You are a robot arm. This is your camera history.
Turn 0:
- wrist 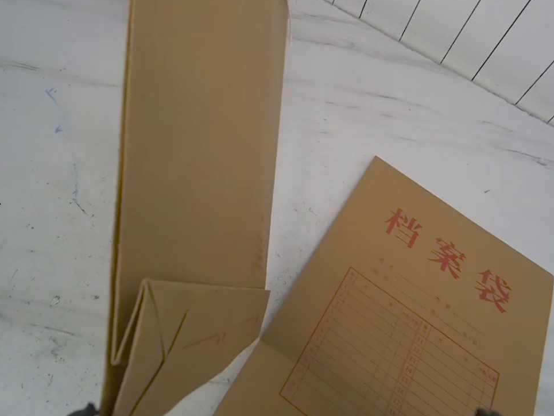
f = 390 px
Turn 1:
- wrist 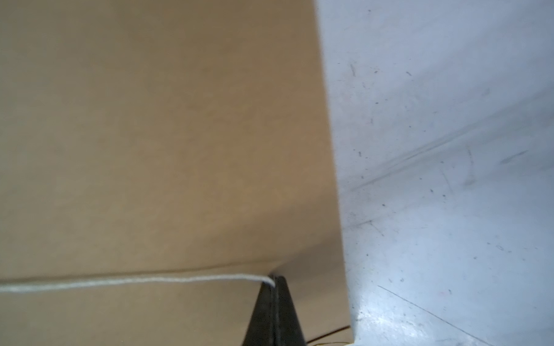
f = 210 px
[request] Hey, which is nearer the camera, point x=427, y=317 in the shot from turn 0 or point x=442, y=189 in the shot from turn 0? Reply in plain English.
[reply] Point x=427, y=317 in the shot from turn 0 is closest.
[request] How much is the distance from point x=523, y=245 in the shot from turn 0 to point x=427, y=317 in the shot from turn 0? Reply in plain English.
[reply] My estimate is 16.7 cm.
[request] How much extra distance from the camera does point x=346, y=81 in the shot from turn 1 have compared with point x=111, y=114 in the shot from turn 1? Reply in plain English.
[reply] About 18.8 cm further away.
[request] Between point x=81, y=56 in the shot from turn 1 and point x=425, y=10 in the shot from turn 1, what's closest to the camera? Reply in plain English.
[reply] Point x=81, y=56 in the shot from turn 1, it seems.
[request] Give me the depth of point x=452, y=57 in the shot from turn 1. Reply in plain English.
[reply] It's roughly 18.4 cm from the lens.
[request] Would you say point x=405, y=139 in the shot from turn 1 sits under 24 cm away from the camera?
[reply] yes
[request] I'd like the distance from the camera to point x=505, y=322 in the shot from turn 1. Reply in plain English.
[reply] Maybe 15.2 cm.
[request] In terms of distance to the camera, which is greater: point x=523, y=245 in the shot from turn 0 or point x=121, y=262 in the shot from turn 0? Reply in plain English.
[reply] That's point x=523, y=245 in the shot from turn 0.
